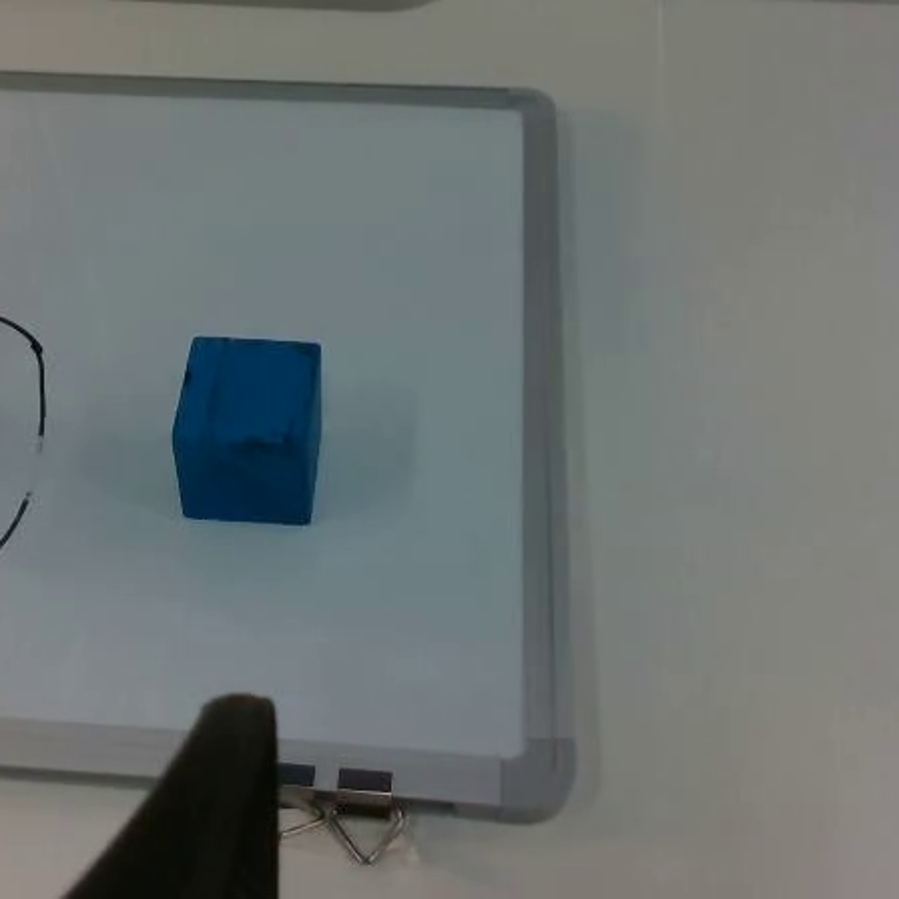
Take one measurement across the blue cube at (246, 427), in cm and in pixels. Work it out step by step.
Actual span ~ 6.7 cm
Endpoints: (241, 519), (251, 339)
Span in the image = sqrt((251 - 241)**2 + (519 - 339)**2) = 180 px
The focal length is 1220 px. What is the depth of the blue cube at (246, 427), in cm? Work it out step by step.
Distance = focal length * actual span / span in the image = 1220 * 6.7 / 180 = 45.4 cm
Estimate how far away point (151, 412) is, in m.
0.494
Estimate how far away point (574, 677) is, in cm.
41.7
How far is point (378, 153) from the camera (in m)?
0.592
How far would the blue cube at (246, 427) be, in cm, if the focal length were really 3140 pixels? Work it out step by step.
Distance = focal length * actual span / span in the image = 3140 * 6.7 / 180 = 116.9 cm
